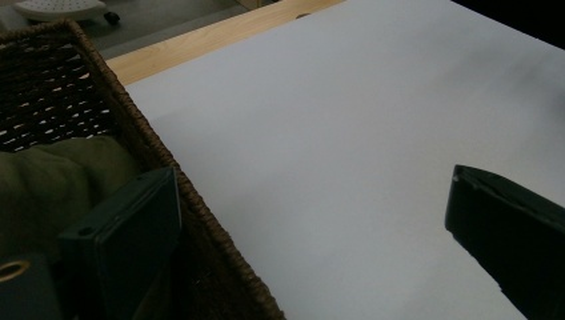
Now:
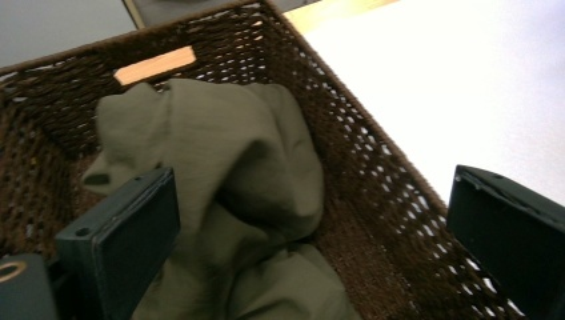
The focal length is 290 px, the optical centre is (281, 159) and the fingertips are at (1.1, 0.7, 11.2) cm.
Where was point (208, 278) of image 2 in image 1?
out of view
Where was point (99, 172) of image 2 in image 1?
out of view
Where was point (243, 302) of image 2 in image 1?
out of view
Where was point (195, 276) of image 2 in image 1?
out of view
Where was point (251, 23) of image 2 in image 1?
[63, 57]
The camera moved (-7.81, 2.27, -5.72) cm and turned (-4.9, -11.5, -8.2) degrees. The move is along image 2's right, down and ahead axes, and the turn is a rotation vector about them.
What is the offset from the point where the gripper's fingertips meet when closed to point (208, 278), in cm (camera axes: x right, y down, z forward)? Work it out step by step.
Same point in image 1: out of view, so can't triangulate
Estimated depth ≈ 14.9 cm
Right of the camera = (x - centre x) × depth / focal length = (208 - 281) × 14.9 / 290 = -3.8 cm
Down from the camera = (y - centre y) × depth / focal length = (278 - 159) × 14.9 / 290 = 6.1 cm
From the fingertips = (right, down, depth) - fingertips = (-3.8, 6.1, 14.9) - (1.1, 0.7, 11.2) = (-4.9, 5.4, 3.7) cm
Between the fingers? no
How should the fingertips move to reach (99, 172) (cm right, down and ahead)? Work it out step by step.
Same point in image 1: out of view, so can't triangulate
Estimated depth ≈ 21.2 cm
Right of the camera ≈ -13.5 cm
Down from the camera ≈ 1.0 cm
From the fingertips = (right, down, depth) - fingertips = (-13.5, 1.0, 21.2) - (1.1, 0.7, 11.2) = (-14.6, 0.3, 10.0) cm
Between the fingers? no
